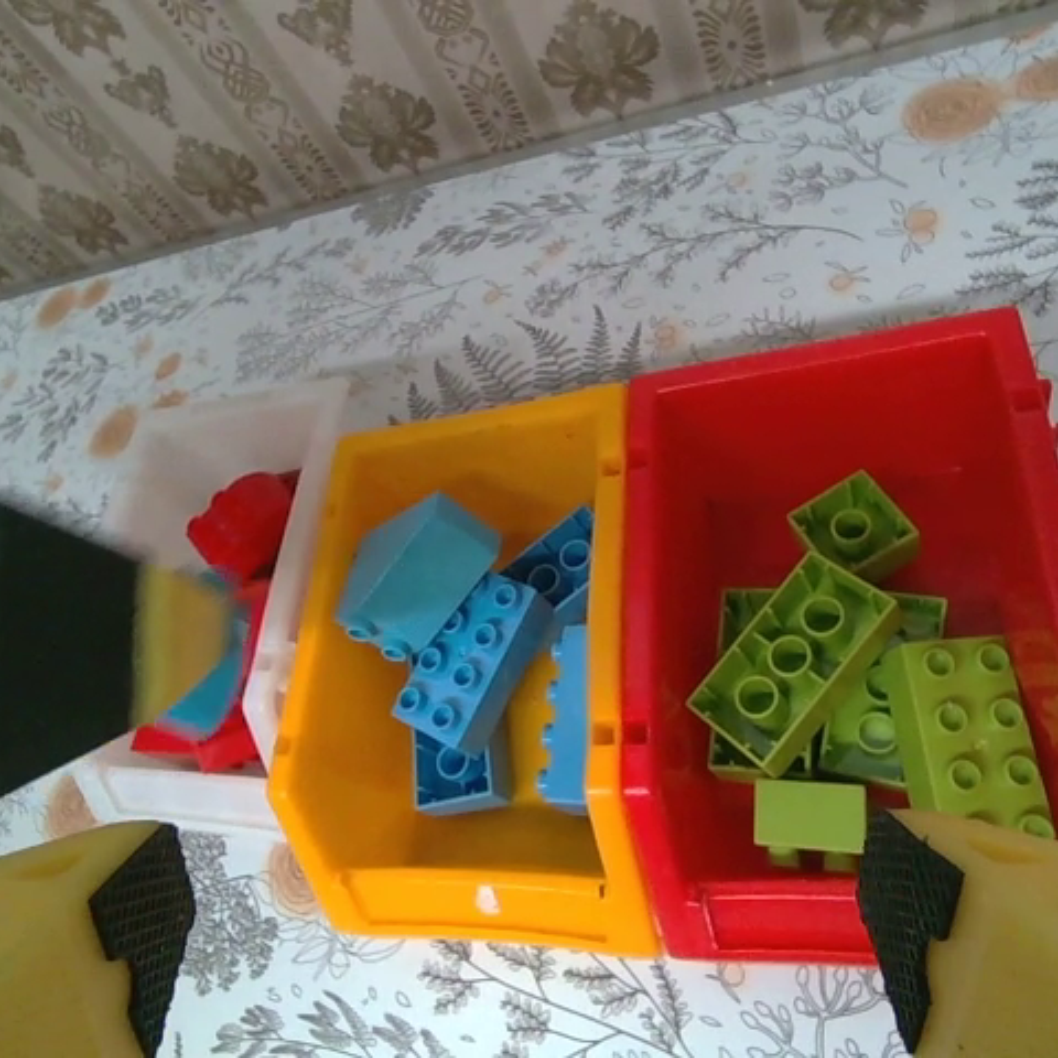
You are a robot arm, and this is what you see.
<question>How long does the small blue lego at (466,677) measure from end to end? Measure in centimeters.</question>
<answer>6.1 cm</answer>
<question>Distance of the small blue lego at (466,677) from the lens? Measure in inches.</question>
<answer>12.2 in</answer>
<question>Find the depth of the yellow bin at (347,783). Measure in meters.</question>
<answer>0.307 m</answer>
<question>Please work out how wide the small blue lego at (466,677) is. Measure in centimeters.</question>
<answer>3.4 cm</answer>
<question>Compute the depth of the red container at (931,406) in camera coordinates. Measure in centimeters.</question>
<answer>27.3 cm</answer>
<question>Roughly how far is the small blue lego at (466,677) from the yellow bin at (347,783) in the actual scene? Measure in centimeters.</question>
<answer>5.7 cm</answer>
